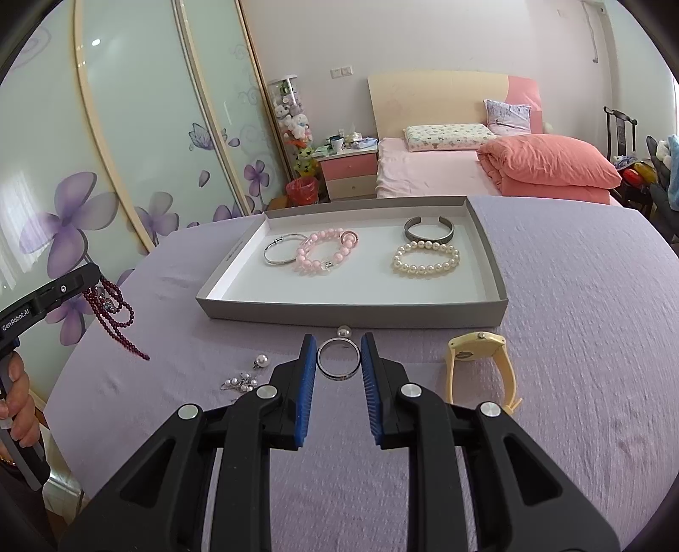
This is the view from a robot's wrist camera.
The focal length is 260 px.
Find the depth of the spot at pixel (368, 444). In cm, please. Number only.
15.9

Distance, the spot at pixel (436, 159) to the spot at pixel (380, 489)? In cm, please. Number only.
163.9

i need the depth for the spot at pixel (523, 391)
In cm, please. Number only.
15.3

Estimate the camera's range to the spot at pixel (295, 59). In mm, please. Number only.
1623

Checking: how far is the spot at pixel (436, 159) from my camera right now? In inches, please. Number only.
55.5

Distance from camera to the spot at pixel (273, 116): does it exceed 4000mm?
Nope.

